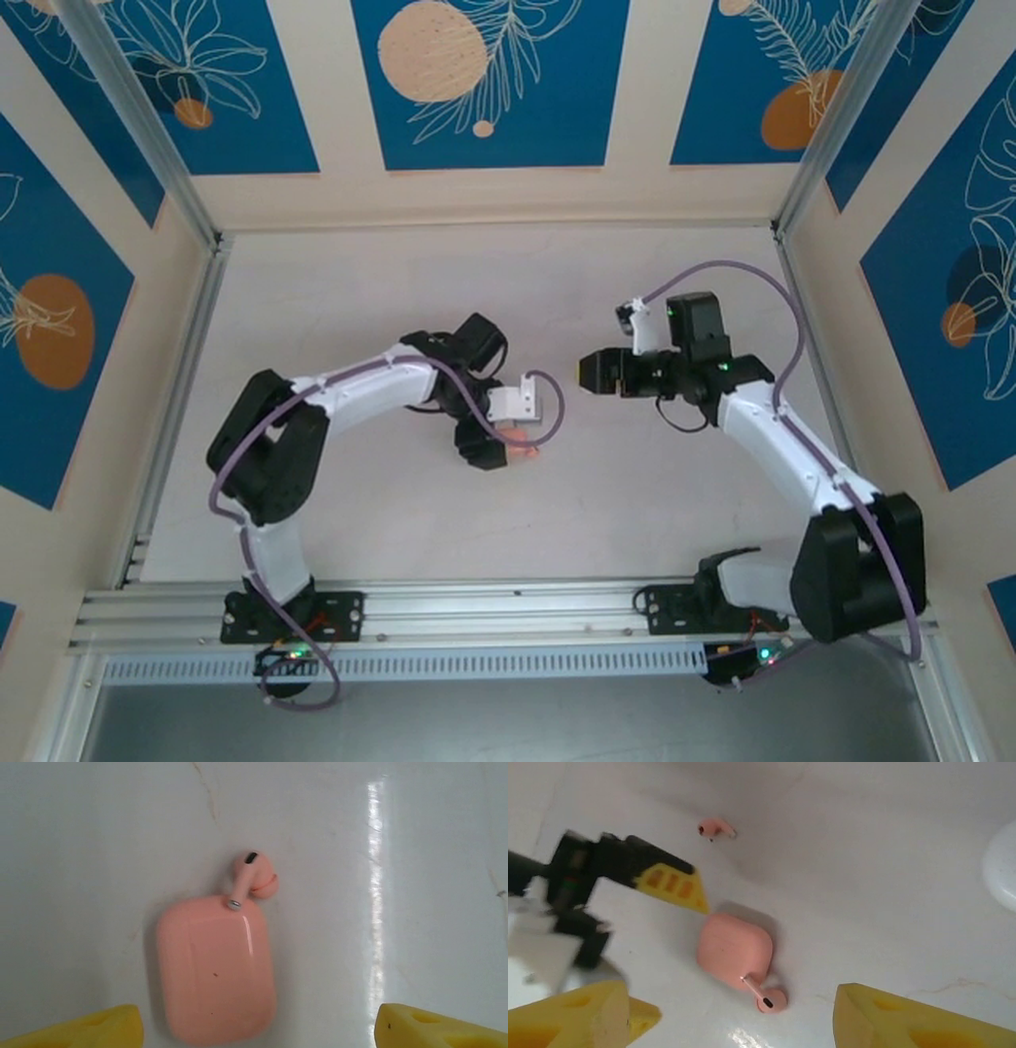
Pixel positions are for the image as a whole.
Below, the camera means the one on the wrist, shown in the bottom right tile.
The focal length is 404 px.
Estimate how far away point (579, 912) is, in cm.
15.6
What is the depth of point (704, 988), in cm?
30.8
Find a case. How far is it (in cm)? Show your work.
Location: (733, 948)
Endpoints: (723, 981), (746, 923)
Apparent size = √((746 - 723)² + (981 - 923)²) = 62 px
Actual size ≈ 4.3 cm
Depth = focal length × actual size / apparent size = 404 × 4.3 / 62 = 28.0 cm
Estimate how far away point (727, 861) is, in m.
0.318
